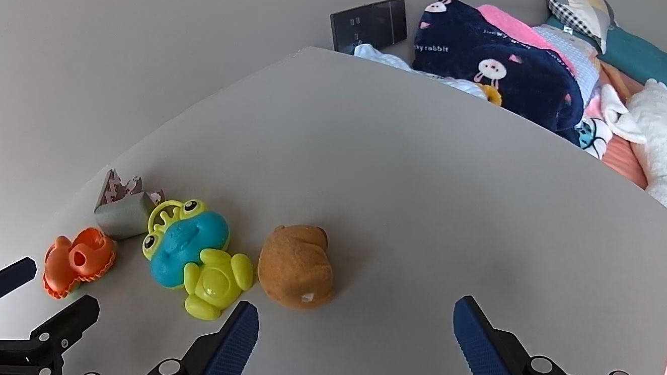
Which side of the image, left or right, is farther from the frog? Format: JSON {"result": "right"}
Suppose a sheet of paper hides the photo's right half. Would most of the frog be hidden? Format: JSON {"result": "no"}
